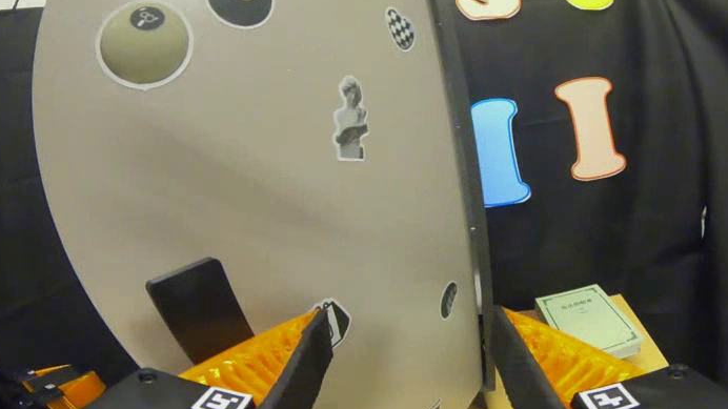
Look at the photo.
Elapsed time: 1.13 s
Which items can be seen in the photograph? The photograph shows a large grey panel with stickers and a black handle, colourful cut-out shapes on dark fabric, a pale green book or box, and orange and black gripper fingers.
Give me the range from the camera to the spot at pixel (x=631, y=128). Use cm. 65.6 cm
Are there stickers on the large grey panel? Yes, several stickers are attached to the panel.
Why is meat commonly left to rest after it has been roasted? Resting allows the juices to be retained in the meat, so that fewer are lost when it is carved.
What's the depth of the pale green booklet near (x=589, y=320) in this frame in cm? 55.0 cm
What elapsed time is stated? 1.13 s
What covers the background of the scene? The background is covered with dark fabric.
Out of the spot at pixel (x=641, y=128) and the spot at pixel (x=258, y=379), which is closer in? the spot at pixel (x=258, y=379)
